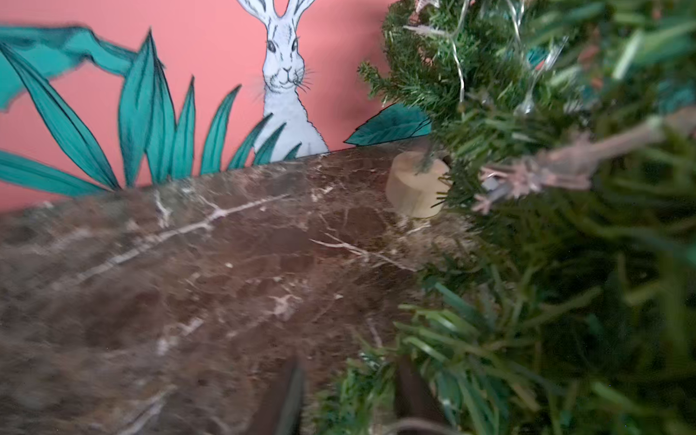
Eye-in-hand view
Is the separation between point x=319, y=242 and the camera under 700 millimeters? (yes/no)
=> yes
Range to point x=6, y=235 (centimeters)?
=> Around 34.1 centimeters.
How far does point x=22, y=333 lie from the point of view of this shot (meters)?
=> Looks like 0.278 meters.
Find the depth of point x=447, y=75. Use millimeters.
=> About 281 millimeters.
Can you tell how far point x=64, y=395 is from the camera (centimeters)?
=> About 25.2 centimeters from the camera.
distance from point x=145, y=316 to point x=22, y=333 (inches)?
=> Somewhere around 4.0 inches.
